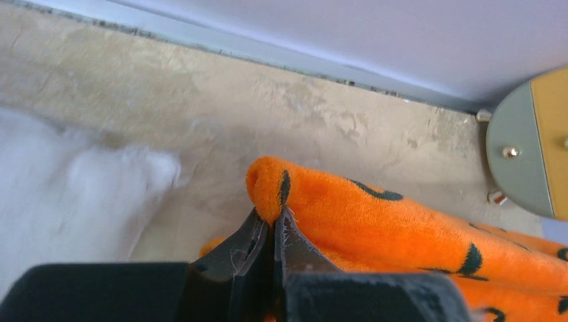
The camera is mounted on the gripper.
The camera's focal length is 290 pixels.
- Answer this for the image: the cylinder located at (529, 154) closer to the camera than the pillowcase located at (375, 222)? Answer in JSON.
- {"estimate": false}
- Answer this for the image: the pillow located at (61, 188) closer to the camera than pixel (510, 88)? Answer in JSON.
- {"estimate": true}
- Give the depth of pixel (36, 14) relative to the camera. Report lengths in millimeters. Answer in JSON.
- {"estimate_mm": 232}
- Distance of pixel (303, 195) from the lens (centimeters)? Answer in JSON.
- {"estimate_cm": 14.5}
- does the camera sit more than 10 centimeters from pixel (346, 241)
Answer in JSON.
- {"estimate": true}
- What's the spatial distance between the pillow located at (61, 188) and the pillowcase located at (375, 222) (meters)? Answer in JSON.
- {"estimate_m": 0.158}
